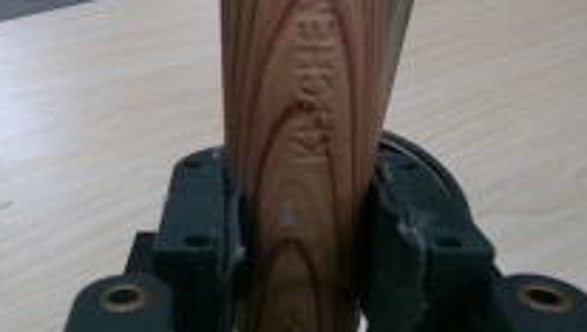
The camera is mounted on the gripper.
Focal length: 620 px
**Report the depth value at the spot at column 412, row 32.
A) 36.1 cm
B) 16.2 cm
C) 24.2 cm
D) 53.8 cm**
D

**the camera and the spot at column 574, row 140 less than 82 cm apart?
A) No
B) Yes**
B

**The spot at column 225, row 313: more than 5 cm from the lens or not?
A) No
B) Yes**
B

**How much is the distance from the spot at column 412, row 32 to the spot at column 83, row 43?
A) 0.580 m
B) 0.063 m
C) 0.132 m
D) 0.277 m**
D

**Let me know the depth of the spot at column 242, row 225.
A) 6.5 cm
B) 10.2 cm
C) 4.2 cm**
B

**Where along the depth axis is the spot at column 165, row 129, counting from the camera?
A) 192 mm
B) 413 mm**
B

